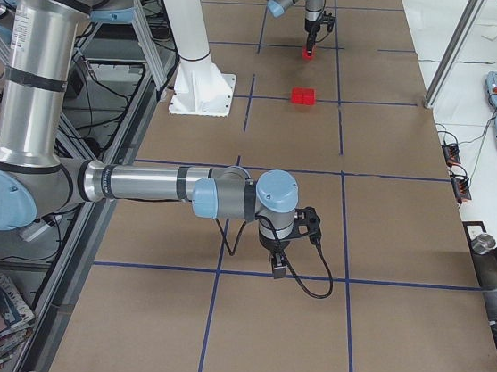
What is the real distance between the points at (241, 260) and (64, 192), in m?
0.543
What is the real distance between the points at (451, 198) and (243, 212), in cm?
89.7
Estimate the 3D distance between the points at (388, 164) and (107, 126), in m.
2.030
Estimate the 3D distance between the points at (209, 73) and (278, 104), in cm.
32.1
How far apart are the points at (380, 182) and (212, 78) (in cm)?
80.0
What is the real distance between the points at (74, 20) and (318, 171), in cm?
88.0
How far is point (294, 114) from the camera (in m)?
1.426
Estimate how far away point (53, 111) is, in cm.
58.9
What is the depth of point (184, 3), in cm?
108.9
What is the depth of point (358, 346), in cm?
90.7
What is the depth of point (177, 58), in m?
1.331
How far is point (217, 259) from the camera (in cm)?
104.8
